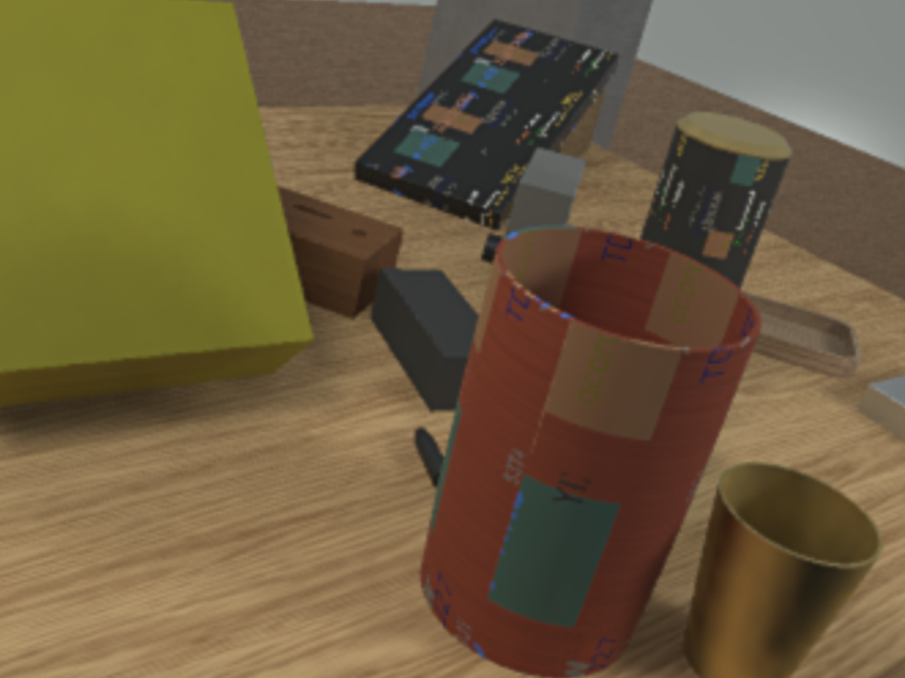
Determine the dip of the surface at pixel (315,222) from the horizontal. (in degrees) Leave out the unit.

1

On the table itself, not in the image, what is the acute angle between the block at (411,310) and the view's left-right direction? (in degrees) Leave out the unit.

67

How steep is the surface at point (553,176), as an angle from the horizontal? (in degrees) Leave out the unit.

1

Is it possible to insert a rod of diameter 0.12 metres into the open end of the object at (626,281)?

no

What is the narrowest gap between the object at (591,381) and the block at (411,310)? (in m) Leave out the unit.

0.07

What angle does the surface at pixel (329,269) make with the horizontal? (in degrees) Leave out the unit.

90

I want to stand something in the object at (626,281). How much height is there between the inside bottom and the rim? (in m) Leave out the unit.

0.12

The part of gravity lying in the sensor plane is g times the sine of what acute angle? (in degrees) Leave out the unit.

63

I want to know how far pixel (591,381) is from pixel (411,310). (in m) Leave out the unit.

0.20

